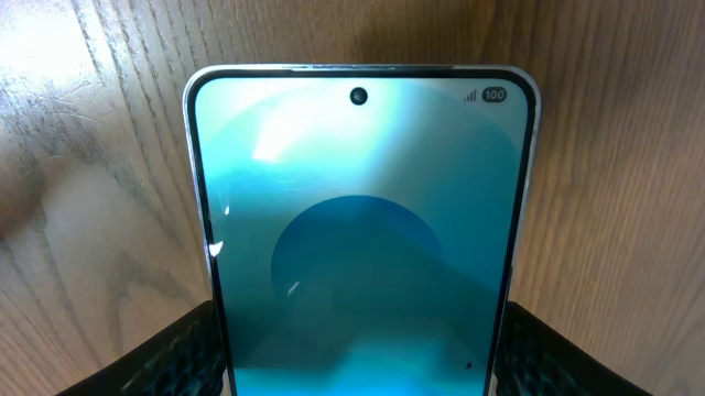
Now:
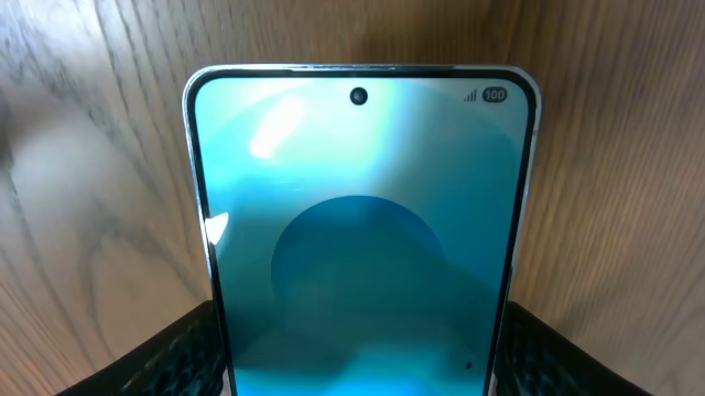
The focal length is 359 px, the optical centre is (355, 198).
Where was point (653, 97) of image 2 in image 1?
[642, 126]
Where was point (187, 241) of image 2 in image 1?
[205, 280]
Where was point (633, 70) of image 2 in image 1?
[622, 104]
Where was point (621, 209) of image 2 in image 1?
[619, 230]
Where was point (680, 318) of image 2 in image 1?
[684, 328]
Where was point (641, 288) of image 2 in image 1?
[644, 302]
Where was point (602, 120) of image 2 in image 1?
[594, 150]
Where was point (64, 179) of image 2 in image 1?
[92, 234]
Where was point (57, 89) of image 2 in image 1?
[87, 157]
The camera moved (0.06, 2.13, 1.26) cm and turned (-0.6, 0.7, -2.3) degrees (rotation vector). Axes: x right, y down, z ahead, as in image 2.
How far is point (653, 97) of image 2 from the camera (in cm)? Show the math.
In image 1: (642, 126)
Lens distortion: small
With the camera's turn undone = (642, 126) rotated by (0.6, -0.7, 2.3) degrees = (638, 134)
Shift in y = 134 - 97 = 37 px
Pixels from centre = 134 - 198 = -64 px
Depth = (focal length * move down - pixels from centre * move ahead) / shift = (359 * 2.13 - (-64) * 1.26) / 37 = (764.67 - (-80.64)) / 37 = 845.31 / 37 = 22.8 cm
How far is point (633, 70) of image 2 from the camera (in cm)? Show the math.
In image 1: (622, 104)
Lens distortion: small
With the camera's turn undone = (622, 104) rotated by (0.6, -0.7, 2.3) degrees = (620, 111)
Shift in y = 111 - 70 = 41 px
Pixels from centre = 111 - 198 = -87 px
Depth = (focal length * move down - pixels from centre * move ahead) / shift = (359 * 2.13 - (-87) * 1.26) / 41 = (764.67 - (-109.62)) / 41 = 874.29 / 41 = 21.3 cm
